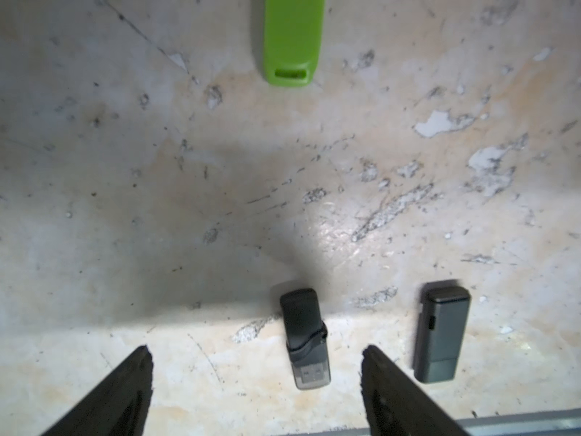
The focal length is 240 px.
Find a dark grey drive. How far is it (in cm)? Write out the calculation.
Pixel: (441, 331)
Endpoints: (435, 382), (447, 281)
Size in the image = √((447 − 435)² + (382 − 281)²) = 102 px
Real size ≈ 5.4 cm
Distance = focal length × real size ÷ size in the image = 240 × 5.4 ÷ 102 = 12.7 cm
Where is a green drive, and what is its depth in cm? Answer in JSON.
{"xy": [292, 41], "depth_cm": 7.6}
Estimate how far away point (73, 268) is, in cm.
10.5
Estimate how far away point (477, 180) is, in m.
0.103
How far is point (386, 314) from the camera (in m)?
0.123
